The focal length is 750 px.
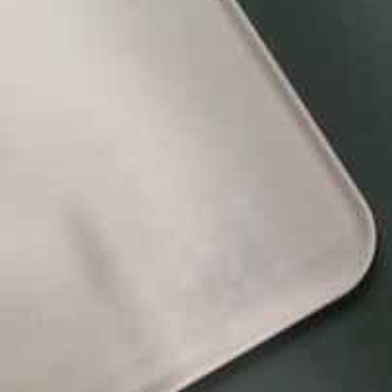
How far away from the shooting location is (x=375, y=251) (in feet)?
1.290

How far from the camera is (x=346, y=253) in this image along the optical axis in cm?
39.3

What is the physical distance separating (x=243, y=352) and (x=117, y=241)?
0.090m

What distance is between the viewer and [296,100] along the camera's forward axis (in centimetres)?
40.9

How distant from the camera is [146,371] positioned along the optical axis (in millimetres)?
393

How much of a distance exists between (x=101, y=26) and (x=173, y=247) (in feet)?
0.449

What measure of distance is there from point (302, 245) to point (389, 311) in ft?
0.183

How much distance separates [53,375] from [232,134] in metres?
0.162

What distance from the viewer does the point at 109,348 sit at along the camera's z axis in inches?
15.66

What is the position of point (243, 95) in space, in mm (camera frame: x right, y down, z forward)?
(26, -56, 416)

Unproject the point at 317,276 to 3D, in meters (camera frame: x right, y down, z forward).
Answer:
(0.063, 0.042, 0.393)

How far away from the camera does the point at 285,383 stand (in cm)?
38.6

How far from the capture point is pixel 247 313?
1.291 ft

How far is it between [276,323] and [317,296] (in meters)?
0.025

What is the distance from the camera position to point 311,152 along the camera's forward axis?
0.406 m

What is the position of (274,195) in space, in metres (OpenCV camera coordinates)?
(0.042, -0.001, 0.404)

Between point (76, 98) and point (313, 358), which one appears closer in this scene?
point (313, 358)

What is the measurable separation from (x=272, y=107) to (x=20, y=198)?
0.491 ft

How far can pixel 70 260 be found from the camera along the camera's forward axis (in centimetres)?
40.9
